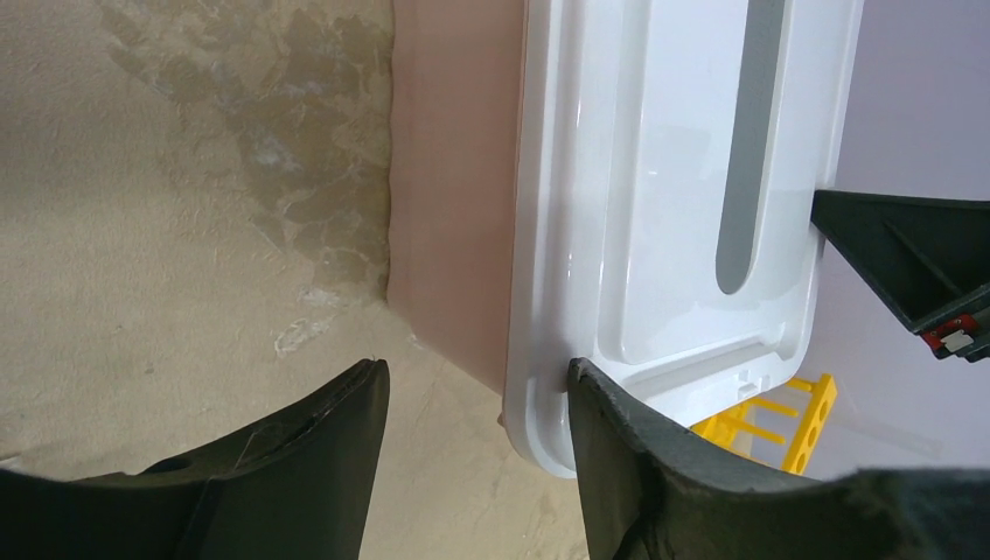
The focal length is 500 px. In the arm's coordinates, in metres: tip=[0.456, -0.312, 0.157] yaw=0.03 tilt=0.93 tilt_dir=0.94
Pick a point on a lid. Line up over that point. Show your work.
Lid: pixel (685, 92)
Spot straight below the gripper: (310, 301)
Offset right in the image ≈ 0.069 m
Offset up in the image ≈ 0.085 m
Image right, in the arm's axes = (cos(yaw), sin(yaw)) = (cos(0.03), sin(0.03)) = (1.000, 0.030)
Image up, in the arm's axes = (-sin(yaw), cos(yaw)) = (-0.030, 1.000)
Move = offset right × image right + offset up × image up = 0.069 × (1.000, 0.030) + 0.085 × (-0.030, 1.000) = (0.066, 0.087) m
Target = tip + move = (0.456, -0.312) + (0.066, 0.087) = (0.522, -0.225) m
Distance to move = √(0.066² + 0.087²) = 0.109 m
Lined up already (within 0.02 m)? 0.109 ≥ 0.02, so no
